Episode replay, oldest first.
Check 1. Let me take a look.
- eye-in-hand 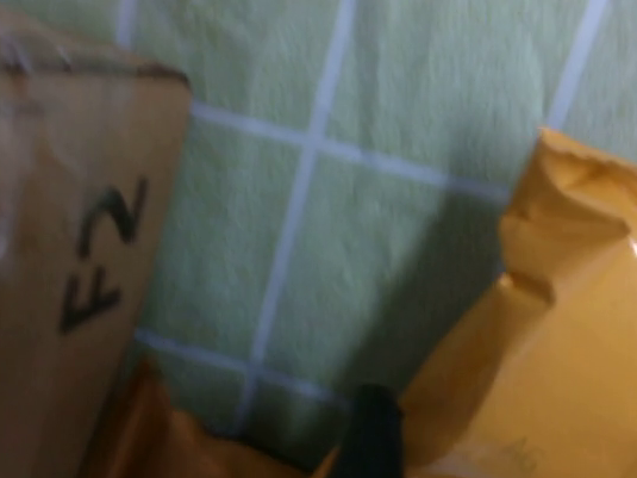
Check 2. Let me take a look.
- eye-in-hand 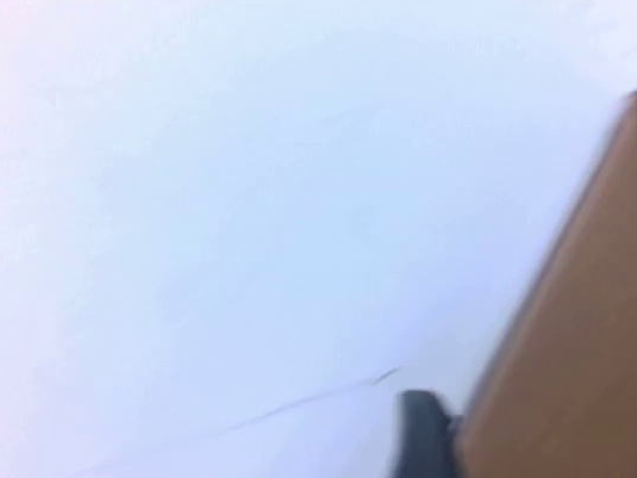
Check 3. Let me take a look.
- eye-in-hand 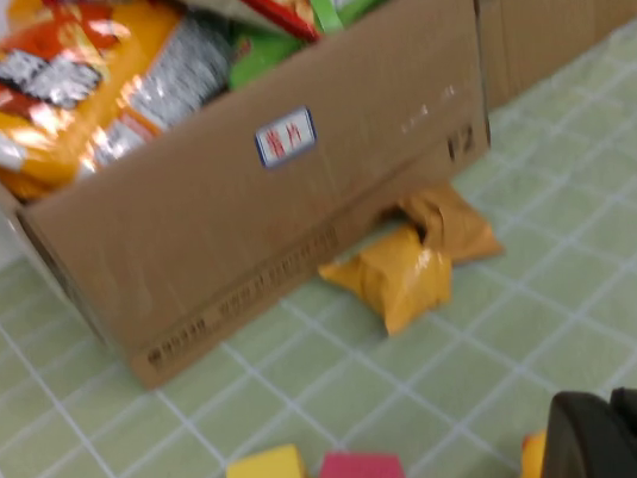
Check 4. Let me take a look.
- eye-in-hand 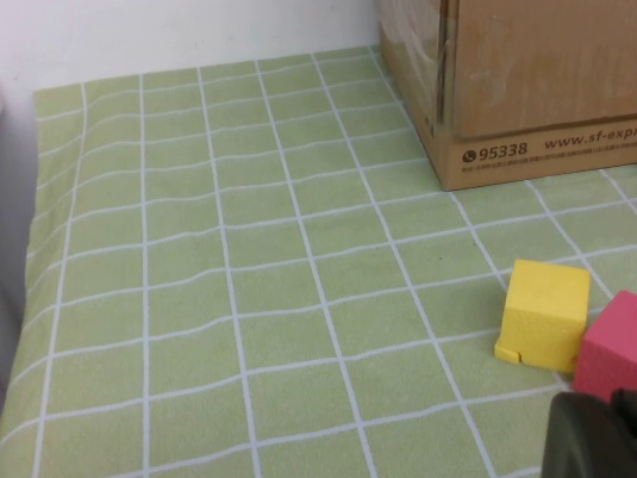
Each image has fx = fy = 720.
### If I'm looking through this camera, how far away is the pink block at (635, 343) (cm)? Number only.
31.7

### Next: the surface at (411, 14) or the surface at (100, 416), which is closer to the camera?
surface at (100, 416)

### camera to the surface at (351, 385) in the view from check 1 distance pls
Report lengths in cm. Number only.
14.7

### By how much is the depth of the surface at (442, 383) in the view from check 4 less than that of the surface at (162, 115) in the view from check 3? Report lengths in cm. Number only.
5.9

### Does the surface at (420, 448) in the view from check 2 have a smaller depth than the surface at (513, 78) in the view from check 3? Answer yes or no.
Yes

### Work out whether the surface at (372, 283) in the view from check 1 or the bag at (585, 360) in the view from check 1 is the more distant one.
surface at (372, 283) in the view from check 1

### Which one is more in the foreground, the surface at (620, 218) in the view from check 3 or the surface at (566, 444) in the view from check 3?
surface at (566, 444) in the view from check 3

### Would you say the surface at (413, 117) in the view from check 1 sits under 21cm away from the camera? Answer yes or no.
Yes

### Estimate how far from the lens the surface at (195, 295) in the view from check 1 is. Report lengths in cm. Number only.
15.1

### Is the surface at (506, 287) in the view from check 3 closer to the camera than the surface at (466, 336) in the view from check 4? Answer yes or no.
No

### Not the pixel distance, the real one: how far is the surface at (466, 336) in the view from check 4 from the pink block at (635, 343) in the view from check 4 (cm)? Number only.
8.6

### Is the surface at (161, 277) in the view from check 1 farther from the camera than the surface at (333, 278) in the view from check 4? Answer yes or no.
No

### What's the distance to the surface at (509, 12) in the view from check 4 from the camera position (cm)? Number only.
39.0

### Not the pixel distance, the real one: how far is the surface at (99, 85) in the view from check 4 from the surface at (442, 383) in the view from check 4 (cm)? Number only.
42.8

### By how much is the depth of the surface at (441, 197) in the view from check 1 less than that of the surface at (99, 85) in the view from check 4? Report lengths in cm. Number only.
49.6

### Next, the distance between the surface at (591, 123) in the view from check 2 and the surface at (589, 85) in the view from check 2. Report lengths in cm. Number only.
1.5

